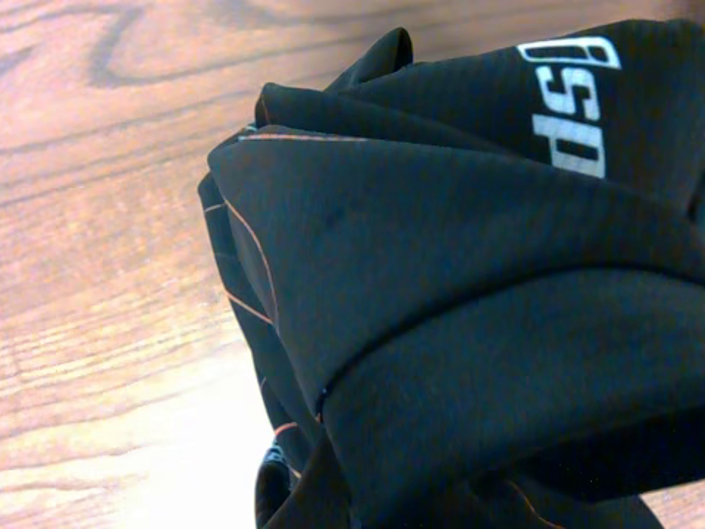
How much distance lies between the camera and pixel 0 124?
318 millimetres

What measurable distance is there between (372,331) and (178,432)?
0.906 feet

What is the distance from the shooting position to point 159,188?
308 mm

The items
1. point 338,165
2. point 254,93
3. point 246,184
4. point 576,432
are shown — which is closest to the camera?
point 576,432

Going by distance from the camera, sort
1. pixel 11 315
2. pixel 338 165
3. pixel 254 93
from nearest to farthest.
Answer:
pixel 338 165 → pixel 254 93 → pixel 11 315

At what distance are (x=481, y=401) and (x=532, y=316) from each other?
0.017 meters

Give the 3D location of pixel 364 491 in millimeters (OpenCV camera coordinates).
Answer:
(2, 32, 68)

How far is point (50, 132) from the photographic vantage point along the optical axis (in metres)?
0.314

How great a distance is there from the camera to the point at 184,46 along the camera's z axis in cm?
30.0

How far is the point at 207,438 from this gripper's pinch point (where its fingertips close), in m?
0.253

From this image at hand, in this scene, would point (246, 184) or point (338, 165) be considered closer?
point (338, 165)

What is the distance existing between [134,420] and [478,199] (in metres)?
0.305

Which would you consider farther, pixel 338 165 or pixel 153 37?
pixel 153 37

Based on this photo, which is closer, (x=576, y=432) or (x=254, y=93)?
(x=576, y=432)

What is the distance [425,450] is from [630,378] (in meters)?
0.032

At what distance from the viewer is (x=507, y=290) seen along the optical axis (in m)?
0.081

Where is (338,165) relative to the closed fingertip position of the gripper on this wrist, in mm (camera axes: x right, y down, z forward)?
(-9, -57, 16)

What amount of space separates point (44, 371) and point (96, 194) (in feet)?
0.401

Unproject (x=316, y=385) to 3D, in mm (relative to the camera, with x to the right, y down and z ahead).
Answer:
(-7, 23, 90)

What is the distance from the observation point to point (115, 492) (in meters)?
0.325

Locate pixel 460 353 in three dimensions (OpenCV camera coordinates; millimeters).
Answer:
(18, 14, 76)

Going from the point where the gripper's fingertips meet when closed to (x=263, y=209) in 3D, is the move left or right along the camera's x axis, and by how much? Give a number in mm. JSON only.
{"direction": "left", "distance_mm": 28}

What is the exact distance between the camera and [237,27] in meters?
0.295

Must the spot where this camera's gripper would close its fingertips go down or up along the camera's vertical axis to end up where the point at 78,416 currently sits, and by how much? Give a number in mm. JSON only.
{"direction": "down", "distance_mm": 66}

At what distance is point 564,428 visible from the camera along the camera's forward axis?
65mm

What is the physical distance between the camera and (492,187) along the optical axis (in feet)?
0.303

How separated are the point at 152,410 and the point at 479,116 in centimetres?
28.6
